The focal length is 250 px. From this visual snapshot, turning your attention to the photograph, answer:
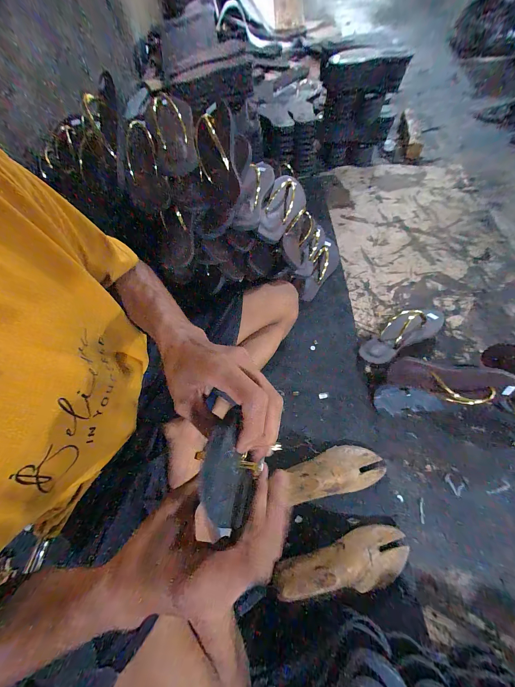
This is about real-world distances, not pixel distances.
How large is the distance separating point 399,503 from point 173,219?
726 mm

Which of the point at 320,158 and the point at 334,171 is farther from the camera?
the point at 320,158

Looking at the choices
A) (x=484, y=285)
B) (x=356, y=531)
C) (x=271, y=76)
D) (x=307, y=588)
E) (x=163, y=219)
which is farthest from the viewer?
(x=271, y=76)

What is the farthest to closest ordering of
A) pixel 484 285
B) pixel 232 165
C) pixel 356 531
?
pixel 484 285 > pixel 232 165 > pixel 356 531

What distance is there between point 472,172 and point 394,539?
1133 mm

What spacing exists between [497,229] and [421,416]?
694 millimetres

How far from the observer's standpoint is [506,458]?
486mm

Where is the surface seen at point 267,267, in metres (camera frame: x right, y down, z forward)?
(0.024, -0.180, 0.588)

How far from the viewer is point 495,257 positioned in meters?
0.727

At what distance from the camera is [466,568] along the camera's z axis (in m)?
0.434

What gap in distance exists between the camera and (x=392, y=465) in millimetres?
501

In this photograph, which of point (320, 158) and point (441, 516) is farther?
point (320, 158)

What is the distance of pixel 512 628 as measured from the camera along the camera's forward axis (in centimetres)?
39.4

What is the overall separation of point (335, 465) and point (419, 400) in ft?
0.775

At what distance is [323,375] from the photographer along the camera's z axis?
587 mm

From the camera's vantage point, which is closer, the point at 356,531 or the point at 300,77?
the point at 356,531

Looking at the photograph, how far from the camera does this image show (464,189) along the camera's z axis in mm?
843

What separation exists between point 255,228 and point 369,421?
0.479 meters

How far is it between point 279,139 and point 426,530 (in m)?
1.239

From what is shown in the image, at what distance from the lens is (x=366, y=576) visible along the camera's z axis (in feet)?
1.251

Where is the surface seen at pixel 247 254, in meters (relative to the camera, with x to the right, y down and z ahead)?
(-0.024, -0.203, 0.566)

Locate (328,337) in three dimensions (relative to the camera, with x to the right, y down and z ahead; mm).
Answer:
(179, -16, 621)

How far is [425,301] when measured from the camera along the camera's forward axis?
2.177 feet
